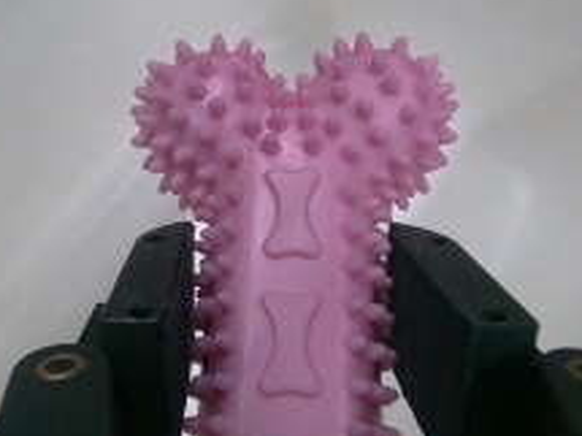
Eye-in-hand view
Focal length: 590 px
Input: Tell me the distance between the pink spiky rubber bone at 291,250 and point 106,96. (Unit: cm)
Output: 16.4 centimetres
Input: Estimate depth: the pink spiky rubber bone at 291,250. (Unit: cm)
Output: 8.0 centimetres
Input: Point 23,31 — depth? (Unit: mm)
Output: 171 millimetres
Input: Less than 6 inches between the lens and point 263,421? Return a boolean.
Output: true
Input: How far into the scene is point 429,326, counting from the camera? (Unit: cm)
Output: 8.0 centimetres
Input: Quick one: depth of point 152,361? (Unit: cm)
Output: 6.8 centimetres
